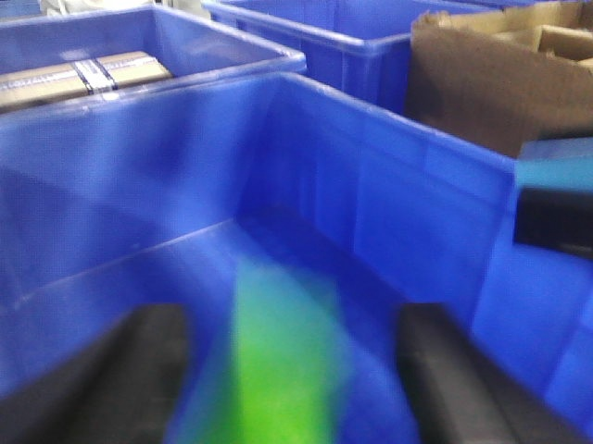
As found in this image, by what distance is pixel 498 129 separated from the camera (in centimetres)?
51.2

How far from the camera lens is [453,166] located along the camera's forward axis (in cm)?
32.0

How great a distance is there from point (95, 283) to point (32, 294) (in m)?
0.055

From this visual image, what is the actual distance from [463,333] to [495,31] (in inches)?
23.90

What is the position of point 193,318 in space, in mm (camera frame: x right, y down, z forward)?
(-82, 100, 398)

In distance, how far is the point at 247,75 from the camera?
46.4 cm

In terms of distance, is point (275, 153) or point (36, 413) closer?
point (36, 413)

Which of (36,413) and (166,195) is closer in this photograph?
(36,413)

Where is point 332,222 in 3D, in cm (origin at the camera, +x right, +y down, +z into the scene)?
(4.6, 2.0, 48.5)

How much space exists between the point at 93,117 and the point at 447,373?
0.382 metres

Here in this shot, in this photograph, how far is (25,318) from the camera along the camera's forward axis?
0.408 meters

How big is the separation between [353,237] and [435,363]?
0.377 meters

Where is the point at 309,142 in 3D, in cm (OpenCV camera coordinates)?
(2.1, -6.3, 47.4)

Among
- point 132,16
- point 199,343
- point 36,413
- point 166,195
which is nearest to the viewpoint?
point 36,413

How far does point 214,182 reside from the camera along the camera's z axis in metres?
0.503

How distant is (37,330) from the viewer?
0.397 m

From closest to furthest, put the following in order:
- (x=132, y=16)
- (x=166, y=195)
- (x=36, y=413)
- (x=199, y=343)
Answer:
(x=36, y=413) < (x=199, y=343) < (x=166, y=195) < (x=132, y=16)

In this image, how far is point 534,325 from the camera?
0.997 feet

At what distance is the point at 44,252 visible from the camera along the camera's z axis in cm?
42.5

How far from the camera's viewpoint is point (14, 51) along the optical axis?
0.744 meters

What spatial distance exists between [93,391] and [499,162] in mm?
273

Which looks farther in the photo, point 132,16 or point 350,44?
point 132,16

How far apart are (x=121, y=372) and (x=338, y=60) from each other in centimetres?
56.6
